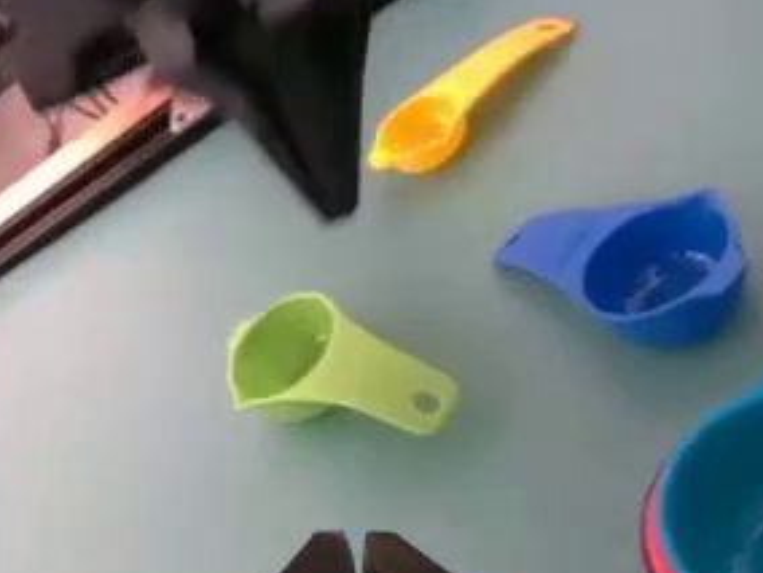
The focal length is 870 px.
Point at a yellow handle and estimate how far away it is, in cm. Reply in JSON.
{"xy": [463, 84], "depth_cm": 48.3}
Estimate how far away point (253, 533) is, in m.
0.420
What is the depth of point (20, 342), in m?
0.689
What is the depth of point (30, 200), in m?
0.817
